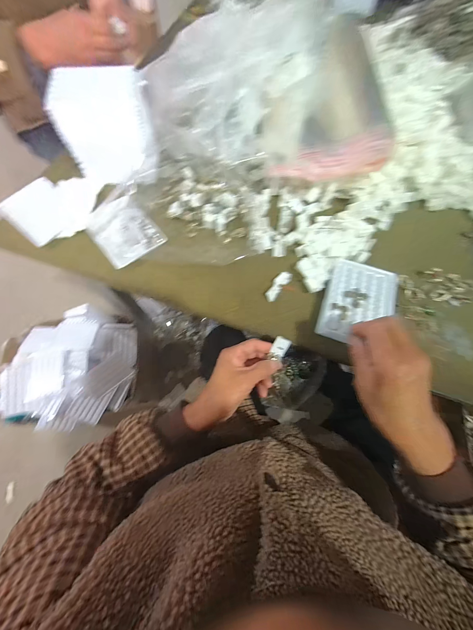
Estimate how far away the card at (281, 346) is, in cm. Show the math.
Opposite edges: (284, 338), (274, 358)
Physical span: about 3.3 cm
Span in pixels = sqrt((284 - 274)^2 + (358 - 338)^2) = 22 px
Focal length: about 230 px
Depth = focal length * physical span / span in pixels = 230 * 3.3 / 22 = 34.5 cm
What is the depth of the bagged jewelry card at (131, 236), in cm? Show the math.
Opposite edges: (102, 203), (144, 256)
Physical span: about 11.9 cm
Span in pixels = sqrt((144 - 102)^2 + (256 - 203)^2) = 68 px
Depth = focal length * physical span / span in pixels = 230 * 11.9 / 68 = 40.2 cm
